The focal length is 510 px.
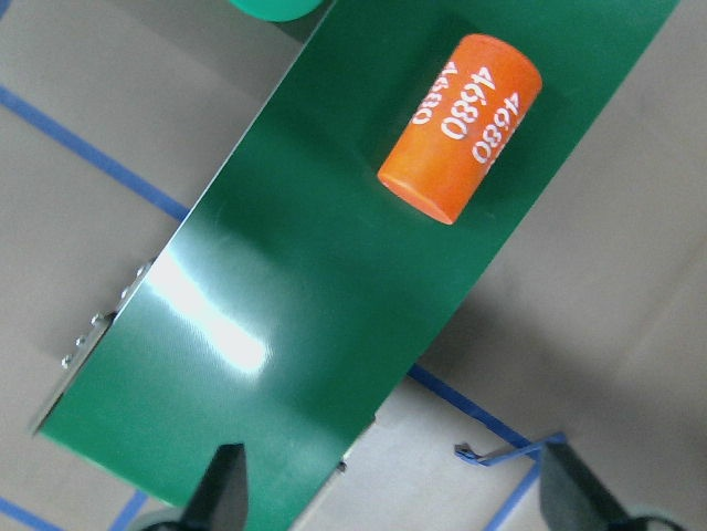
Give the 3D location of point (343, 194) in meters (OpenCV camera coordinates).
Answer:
(-0.008, -0.038, 0.274)

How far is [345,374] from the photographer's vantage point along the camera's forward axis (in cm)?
28.9

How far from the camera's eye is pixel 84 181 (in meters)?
0.324

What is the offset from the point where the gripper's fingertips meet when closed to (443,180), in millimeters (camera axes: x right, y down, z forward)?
(29, -98, 83)

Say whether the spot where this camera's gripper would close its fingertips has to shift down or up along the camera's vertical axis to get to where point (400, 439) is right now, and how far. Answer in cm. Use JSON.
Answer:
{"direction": "down", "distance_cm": 7.1}

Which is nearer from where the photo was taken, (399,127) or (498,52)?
(498,52)

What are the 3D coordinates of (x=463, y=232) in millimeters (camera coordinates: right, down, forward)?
(58, -18, 284)

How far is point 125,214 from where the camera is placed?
1.084 ft

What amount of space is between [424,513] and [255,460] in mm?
168

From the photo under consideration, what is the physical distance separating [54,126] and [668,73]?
16.36 inches

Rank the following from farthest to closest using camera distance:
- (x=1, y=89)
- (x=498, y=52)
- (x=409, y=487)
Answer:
(x=409, y=487) → (x=1, y=89) → (x=498, y=52)

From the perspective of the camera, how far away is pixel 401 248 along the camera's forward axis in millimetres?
281

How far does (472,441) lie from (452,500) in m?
0.049

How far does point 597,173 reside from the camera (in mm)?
367

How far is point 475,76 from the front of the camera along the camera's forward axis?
0.240 m

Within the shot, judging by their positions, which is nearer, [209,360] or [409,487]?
[209,360]

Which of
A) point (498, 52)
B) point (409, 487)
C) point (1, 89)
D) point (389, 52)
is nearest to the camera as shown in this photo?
point (498, 52)

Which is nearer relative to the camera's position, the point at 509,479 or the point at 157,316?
the point at 157,316

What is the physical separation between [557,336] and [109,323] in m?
0.303

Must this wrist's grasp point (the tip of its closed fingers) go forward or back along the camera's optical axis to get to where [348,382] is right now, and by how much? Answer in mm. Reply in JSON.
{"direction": "forward", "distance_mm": 129}

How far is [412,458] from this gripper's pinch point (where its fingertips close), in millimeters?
240

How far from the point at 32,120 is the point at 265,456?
0.249m

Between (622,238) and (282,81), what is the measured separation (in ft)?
0.890

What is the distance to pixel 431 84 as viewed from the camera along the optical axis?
0.271 metres

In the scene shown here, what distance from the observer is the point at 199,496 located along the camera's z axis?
11.7 cm

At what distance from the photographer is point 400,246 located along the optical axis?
28.1 centimetres

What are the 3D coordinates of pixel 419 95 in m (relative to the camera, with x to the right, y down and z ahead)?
(0.032, -0.090, 0.271)
